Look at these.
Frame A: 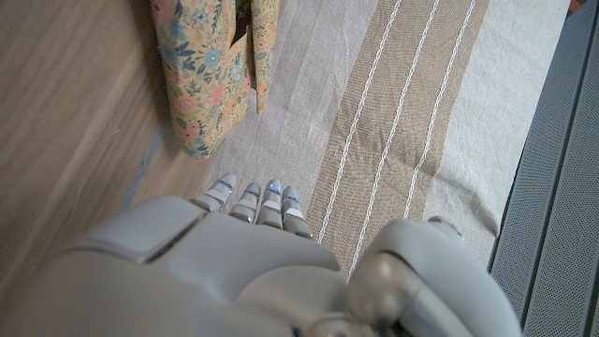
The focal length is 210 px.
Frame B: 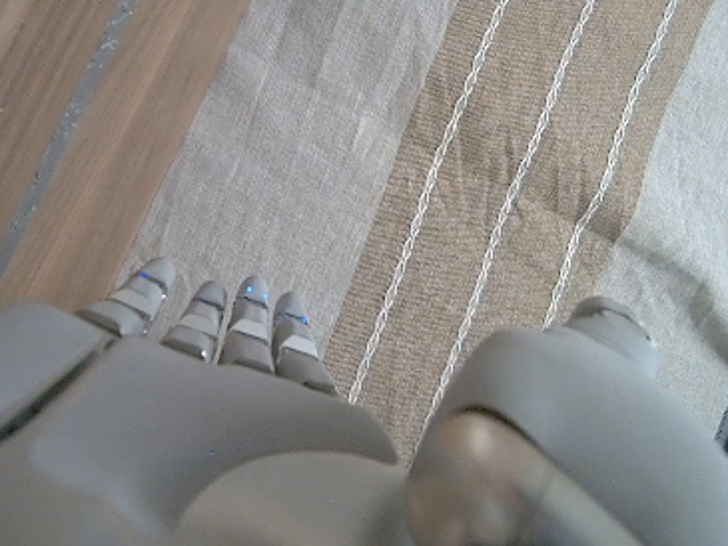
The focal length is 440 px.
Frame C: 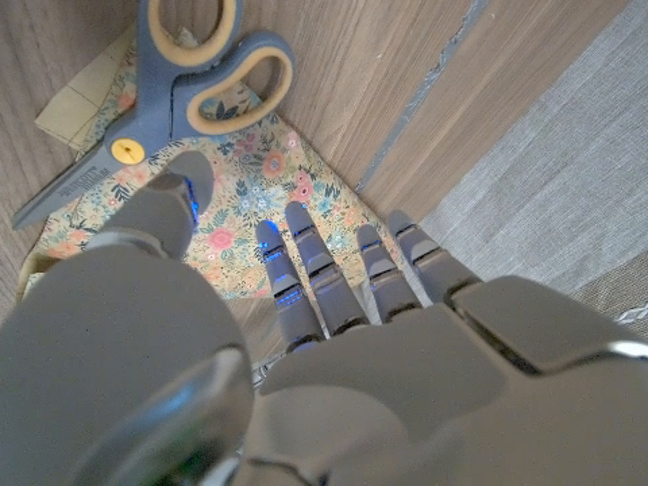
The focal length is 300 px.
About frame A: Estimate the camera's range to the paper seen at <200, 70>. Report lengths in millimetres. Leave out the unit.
191

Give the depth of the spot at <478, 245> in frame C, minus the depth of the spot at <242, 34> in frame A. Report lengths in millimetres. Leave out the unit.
310

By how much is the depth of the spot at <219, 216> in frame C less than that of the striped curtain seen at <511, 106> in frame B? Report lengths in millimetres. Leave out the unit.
339

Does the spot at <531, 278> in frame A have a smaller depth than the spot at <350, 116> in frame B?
no

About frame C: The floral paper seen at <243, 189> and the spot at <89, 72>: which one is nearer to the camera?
spot at <89, 72>

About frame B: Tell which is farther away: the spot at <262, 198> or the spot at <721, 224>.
spot at <721, 224>

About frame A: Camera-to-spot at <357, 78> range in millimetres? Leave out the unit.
562

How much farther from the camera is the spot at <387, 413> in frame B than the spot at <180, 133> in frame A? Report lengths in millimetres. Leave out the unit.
328

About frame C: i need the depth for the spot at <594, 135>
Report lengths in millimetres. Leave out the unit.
401

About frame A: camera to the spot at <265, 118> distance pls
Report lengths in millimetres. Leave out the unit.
519

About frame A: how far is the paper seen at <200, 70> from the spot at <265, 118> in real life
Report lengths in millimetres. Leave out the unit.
331

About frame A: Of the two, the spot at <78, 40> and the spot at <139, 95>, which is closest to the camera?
spot at <78, 40>

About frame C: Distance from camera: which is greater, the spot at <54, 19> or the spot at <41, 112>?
spot at <41, 112>

